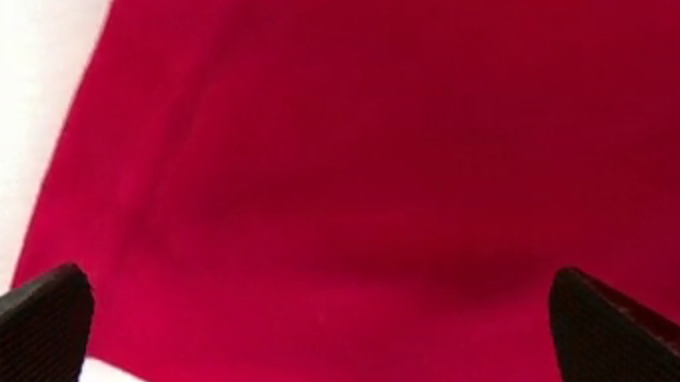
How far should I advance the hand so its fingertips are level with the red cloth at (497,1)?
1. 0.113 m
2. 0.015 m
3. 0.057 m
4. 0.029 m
4

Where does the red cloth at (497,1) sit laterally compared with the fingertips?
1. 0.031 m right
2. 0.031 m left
1

